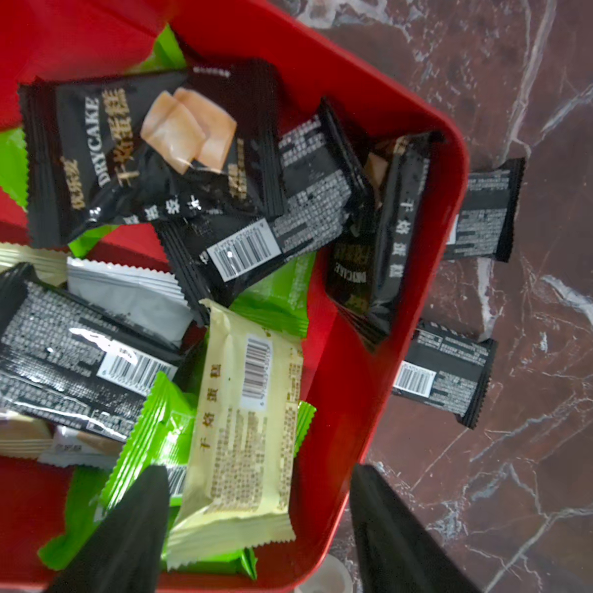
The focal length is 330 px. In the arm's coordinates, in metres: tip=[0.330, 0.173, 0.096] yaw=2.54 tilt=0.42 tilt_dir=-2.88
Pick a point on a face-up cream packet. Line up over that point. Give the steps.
Face-up cream packet: at (234, 507)
Where the gripper would land: (239, 429)
Offset right in the picture ≈ -0.002 m
Offset up in the picture ≈ -0.025 m
Picture right, in the arm's axes = (cos(yaw), sin(yaw)) = (cos(2.54), sin(2.54)) = (-0.824, 0.566)
Picture up, in the arm's axes = (-sin(yaw), cos(yaw)) = (-0.566, -0.824)
Move = offset right · picture right + offset up · picture up = -0.002 · (-0.824, 0.566) + (-0.025) · (-0.566, -0.824) = (0.016, 0.019) m
Target = tip + move = (0.330, 0.173) + (0.016, 0.019) = (0.346, 0.192) m
Distance to move = √(0.016² + 0.019²) = 0.025 m
Lined up before the move (within 0.02 m)? 0.025 ≥ 0.02, so no
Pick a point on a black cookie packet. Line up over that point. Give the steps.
Black cookie packet: at (442, 377)
Where the gripper would land: (239, 429)
Offset right in the picture ≈ 0.130 m
Offset up in the picture ≈ -0.011 m, ignoring height (the point only appears above the landing spot because of the viewpoint)
Picture right, in the arm's axes = (cos(yaw), sin(yaw)) = (cos(2.54), sin(2.54)) = (-0.824, 0.566)
Picture up, in the arm's axes = (-sin(yaw), cos(yaw)) = (-0.566, -0.824)
Move = offset right · picture right + offset up · picture up = 0.130 · (-0.824, 0.566) + (-0.011) · (-0.566, -0.824) = (-0.101, 0.083) m
Target = tip + move = (0.330, 0.173) + (-0.101, 0.083) = (0.229, 0.256) m
Distance to move = √((-0.101)² + 0.083²) = 0.131 m
Lined up before the move (within 0.02 m)? 0.131 ≥ 0.02, so no
